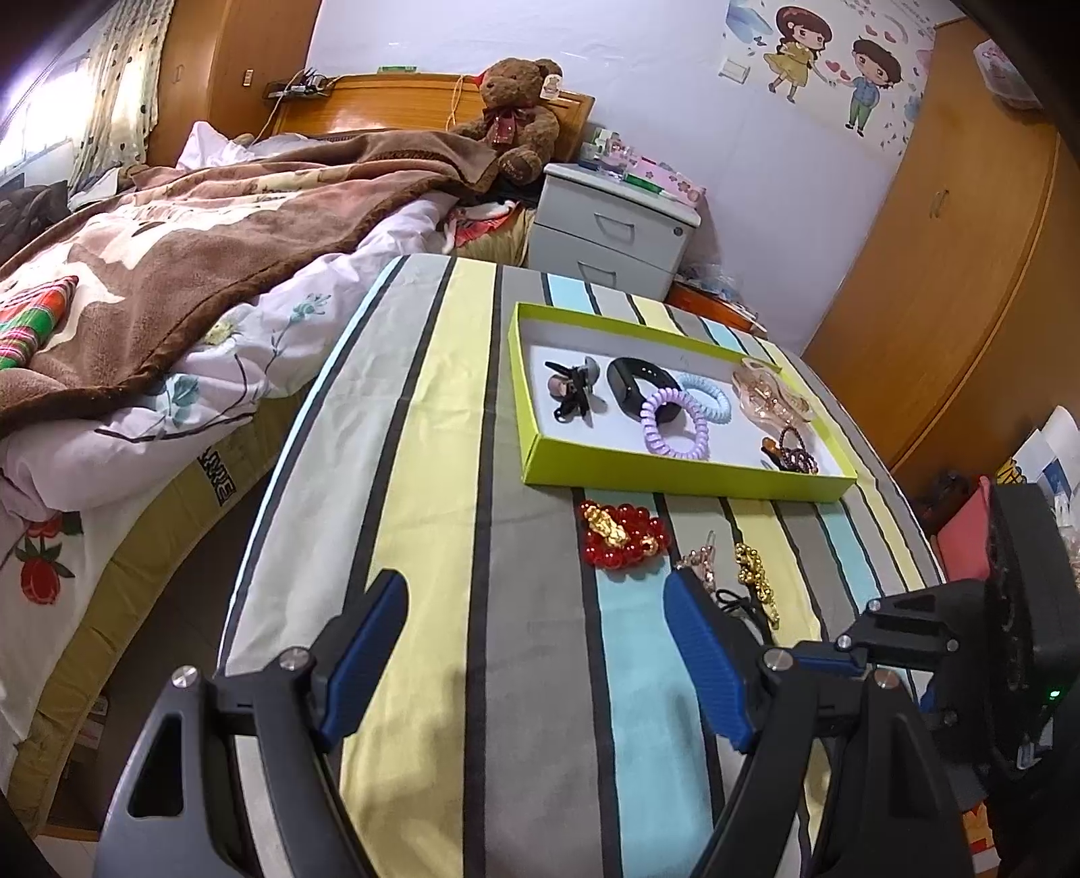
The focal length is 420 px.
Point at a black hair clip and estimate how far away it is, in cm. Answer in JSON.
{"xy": [572, 382], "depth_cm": 26.7}
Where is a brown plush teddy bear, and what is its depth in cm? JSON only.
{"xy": [523, 129], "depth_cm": 89.2}
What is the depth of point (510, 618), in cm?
16.8
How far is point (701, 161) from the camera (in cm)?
104.2
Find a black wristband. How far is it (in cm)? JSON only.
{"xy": [624, 370], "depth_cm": 28.9}
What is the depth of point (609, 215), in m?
0.882
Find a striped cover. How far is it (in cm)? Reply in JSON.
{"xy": [534, 733], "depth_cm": 13.6}
